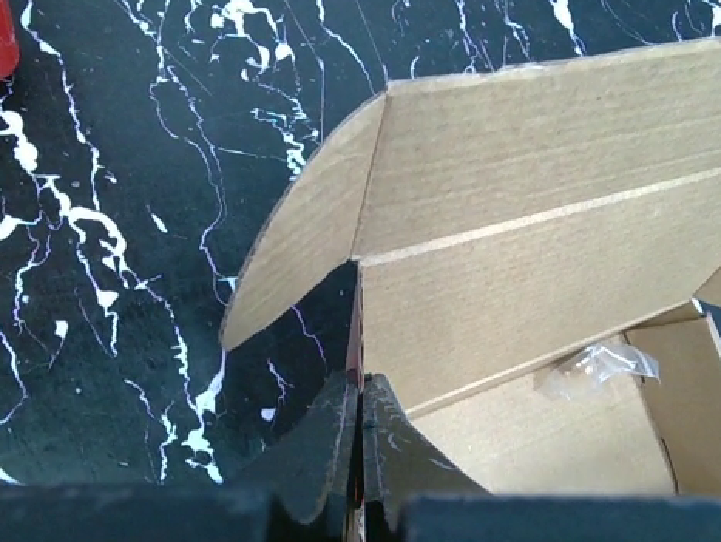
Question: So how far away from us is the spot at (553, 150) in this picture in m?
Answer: 0.133 m

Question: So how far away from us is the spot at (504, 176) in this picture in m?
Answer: 0.133 m

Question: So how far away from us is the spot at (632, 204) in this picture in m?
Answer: 0.166 m

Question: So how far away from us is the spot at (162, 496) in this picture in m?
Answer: 0.033 m

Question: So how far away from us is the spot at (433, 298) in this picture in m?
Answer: 0.161 m

